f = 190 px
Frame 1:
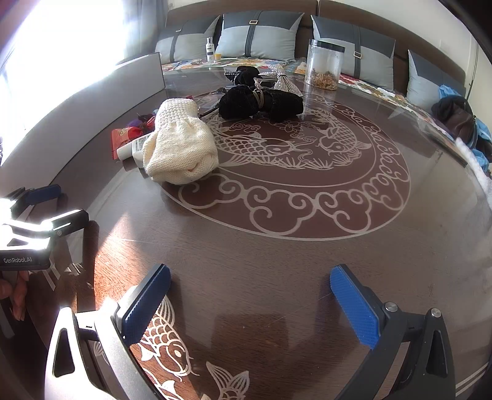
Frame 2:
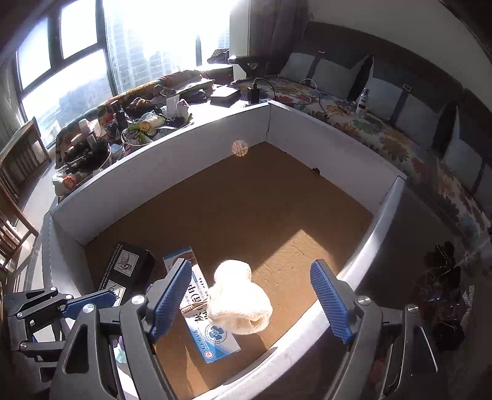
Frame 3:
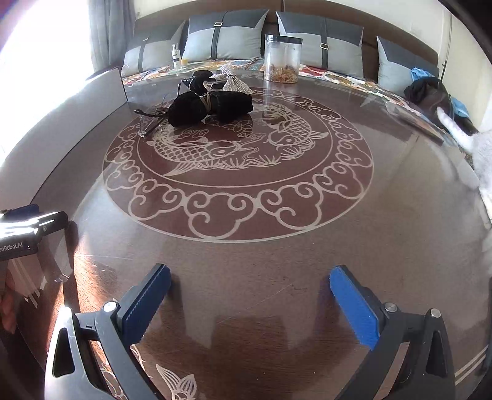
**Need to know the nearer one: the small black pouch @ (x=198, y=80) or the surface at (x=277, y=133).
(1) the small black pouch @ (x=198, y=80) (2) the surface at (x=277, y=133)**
2

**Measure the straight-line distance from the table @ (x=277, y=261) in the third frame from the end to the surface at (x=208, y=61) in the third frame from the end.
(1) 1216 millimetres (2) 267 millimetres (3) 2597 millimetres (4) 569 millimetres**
1

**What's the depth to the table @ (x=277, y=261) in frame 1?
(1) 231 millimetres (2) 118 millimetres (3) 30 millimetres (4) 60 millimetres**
2

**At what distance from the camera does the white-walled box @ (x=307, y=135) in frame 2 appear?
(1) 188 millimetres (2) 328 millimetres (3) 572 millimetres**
2

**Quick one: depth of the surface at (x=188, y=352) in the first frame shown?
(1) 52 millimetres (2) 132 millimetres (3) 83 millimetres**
3

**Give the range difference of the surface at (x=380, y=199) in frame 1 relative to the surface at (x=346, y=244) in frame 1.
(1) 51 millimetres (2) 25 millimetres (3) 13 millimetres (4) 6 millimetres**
2

